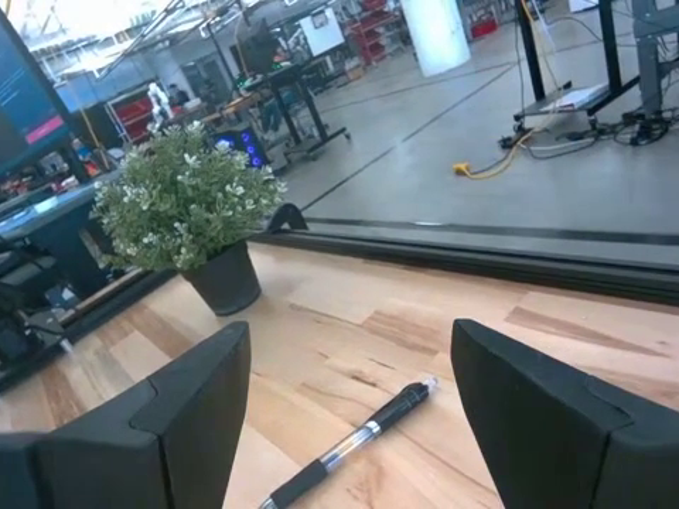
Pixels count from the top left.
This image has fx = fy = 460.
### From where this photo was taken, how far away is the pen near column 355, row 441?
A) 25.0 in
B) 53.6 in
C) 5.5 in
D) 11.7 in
D)

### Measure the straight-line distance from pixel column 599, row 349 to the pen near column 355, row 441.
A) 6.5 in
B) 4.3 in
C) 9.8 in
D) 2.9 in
A)

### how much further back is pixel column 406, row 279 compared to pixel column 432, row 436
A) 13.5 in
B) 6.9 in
B)

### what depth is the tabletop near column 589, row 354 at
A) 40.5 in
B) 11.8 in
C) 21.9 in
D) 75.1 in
B)

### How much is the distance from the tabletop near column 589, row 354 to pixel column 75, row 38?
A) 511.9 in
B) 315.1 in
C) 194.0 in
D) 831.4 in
C)

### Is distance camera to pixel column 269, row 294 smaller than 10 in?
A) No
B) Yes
A)

